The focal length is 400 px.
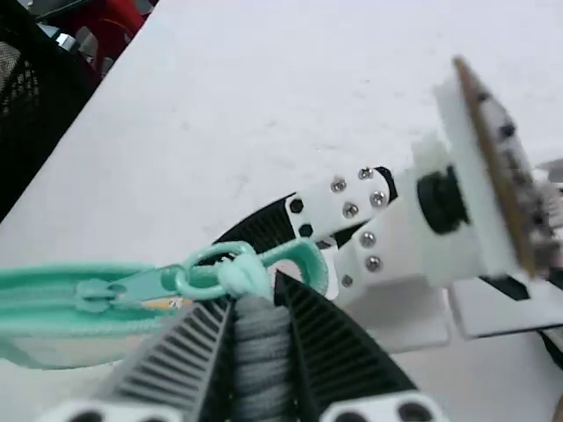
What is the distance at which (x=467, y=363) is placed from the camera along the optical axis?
11.06 inches

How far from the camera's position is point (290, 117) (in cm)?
40.6

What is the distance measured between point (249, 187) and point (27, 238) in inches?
10.60

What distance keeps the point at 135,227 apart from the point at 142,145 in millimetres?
100

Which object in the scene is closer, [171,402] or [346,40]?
[171,402]

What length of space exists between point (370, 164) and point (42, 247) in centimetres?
36.3

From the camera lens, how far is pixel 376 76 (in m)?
0.392

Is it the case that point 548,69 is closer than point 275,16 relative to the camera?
Yes

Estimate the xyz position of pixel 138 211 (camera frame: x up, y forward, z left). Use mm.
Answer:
(0, 419, 152)

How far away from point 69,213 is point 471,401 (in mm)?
426

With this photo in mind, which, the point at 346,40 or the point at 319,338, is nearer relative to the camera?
the point at 319,338

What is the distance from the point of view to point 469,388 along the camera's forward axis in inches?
10.83

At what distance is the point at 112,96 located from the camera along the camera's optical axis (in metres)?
0.499

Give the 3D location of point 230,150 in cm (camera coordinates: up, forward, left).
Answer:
(6.3, 41.2, 5.4)

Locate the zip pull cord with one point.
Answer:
(230,273)

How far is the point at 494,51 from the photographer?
364 mm

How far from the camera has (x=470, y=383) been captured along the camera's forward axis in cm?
27.6

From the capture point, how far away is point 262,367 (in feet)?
0.324
